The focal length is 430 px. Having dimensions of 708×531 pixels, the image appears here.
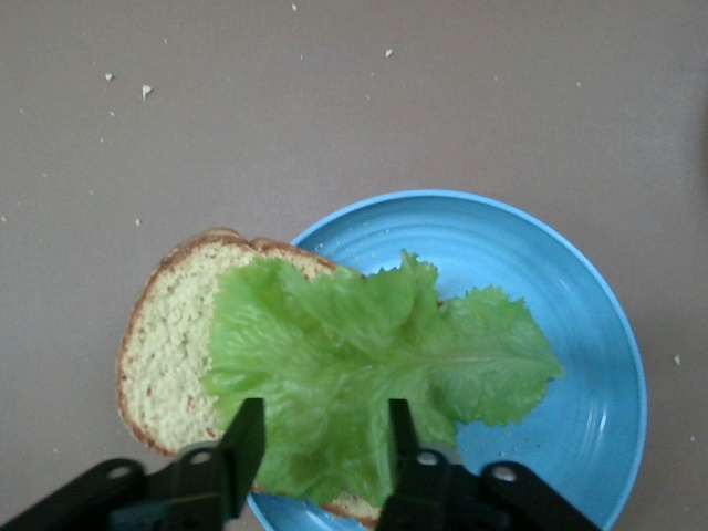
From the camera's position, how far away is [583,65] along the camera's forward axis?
23.3 centimetres

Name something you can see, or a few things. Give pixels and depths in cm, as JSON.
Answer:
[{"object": "bread", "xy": [167, 354], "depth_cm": 18.8}, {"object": "lettuce", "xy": [365, 377], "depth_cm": 18.8}]

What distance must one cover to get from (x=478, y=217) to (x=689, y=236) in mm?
117

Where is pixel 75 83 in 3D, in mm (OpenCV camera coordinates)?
(-170, -111, 256)

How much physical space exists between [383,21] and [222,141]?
115 millimetres

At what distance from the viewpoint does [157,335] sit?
7.39 inches

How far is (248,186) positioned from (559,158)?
17.3 centimetres

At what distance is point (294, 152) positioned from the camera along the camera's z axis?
0.243 metres

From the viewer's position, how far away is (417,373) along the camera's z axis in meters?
0.192

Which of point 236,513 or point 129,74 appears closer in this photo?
point 236,513

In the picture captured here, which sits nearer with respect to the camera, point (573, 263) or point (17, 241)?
point (573, 263)

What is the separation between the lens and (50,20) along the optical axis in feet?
0.852

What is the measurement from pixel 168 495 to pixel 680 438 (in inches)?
9.59

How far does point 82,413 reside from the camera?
0.799ft

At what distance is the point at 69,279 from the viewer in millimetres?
249

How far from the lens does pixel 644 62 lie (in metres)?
0.230

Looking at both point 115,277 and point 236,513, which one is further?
point 115,277

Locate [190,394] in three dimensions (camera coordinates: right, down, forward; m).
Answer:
(-0.073, 0.056, 0.188)
